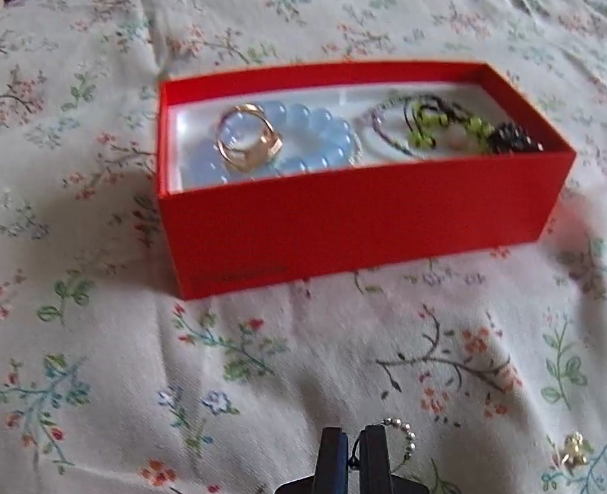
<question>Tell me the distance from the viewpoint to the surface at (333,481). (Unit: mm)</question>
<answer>Its depth is about 90 mm.</answer>
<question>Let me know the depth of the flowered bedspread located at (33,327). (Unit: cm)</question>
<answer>18.4 cm or so.</answer>
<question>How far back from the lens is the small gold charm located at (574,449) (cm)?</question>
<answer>Around 15.1 cm.</answer>
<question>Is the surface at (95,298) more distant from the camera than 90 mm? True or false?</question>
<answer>true</answer>
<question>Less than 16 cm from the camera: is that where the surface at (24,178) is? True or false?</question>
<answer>false</answer>
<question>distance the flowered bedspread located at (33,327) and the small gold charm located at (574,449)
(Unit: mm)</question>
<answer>Close to 230 mm.</answer>
